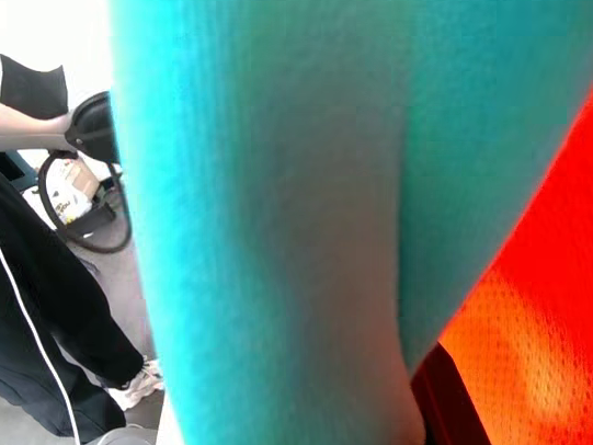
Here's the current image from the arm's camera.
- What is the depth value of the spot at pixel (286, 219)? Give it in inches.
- 1.9 inches.
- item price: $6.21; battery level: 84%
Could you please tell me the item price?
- $6.21
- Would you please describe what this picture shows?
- A blurry teal, fabric-like object fills the middle of the view, with a bright red-orange textured material on the right and a person's dark trousers and light shoe on the left.
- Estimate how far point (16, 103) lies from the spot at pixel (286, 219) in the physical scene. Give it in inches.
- 11.6 inches.
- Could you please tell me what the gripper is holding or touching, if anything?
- Possibly a soft teal item; contact is unclear
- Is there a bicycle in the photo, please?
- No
